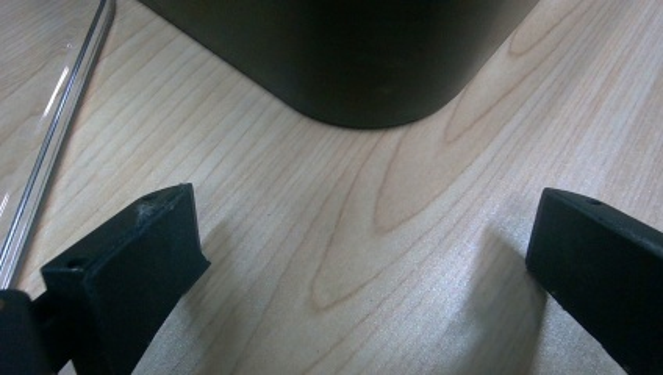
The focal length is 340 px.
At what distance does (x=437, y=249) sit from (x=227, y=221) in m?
0.061

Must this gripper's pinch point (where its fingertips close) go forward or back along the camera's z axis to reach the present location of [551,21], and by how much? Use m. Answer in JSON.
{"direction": "forward", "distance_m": 0.022}

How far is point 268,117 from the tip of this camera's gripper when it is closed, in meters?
0.044

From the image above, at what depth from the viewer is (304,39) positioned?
0.281ft

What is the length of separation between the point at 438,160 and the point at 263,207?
57mm

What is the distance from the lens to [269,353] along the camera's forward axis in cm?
8.5

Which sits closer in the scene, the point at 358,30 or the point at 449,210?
the point at 358,30

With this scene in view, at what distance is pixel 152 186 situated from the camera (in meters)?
0.105

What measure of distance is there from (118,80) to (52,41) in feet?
0.117

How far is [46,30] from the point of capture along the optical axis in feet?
0.434

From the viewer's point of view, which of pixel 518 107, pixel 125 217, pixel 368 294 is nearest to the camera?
pixel 125 217

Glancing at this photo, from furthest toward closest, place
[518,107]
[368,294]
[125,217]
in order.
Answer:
[518,107] > [368,294] > [125,217]

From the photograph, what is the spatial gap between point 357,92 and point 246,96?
0.144 ft

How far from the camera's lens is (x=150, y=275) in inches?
2.67

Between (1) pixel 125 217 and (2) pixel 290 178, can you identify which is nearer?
(1) pixel 125 217

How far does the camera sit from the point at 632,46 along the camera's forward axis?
13.0cm

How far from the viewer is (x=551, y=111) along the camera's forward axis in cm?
11.7

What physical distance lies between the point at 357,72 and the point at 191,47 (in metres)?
0.076

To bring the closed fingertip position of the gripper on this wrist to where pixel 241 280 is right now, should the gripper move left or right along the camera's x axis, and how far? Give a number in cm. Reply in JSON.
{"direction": "left", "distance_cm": 3.4}

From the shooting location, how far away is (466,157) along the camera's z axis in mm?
109

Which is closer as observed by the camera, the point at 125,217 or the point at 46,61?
the point at 125,217

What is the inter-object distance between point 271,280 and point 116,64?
101 millimetres

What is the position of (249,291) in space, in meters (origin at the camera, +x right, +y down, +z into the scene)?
(-0.022, 0.028, 0.091)

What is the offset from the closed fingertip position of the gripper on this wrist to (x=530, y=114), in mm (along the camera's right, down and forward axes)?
(59, -33, 3)

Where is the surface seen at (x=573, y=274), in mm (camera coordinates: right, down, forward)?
(51, 18, 71)

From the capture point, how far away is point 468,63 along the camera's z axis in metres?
0.103

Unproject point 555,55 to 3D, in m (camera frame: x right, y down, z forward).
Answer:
(0.085, -0.050, 0.128)
